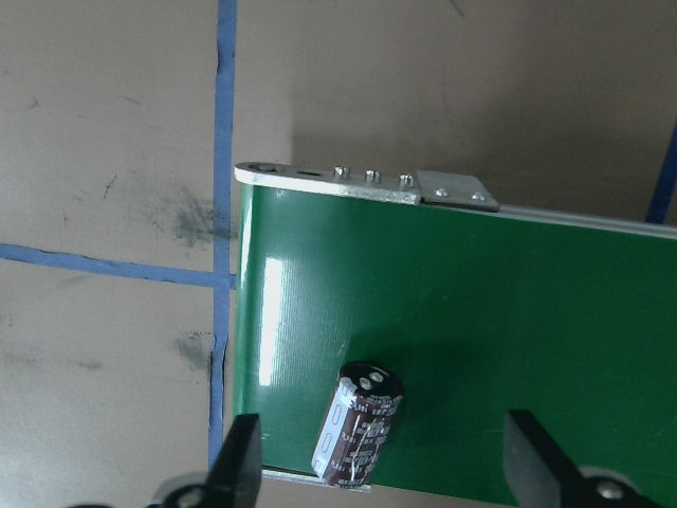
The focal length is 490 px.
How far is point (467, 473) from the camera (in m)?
0.247
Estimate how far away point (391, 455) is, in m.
0.248
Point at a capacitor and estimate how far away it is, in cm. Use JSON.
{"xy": [367, 392], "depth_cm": 21.7}
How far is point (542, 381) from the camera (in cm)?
22.9
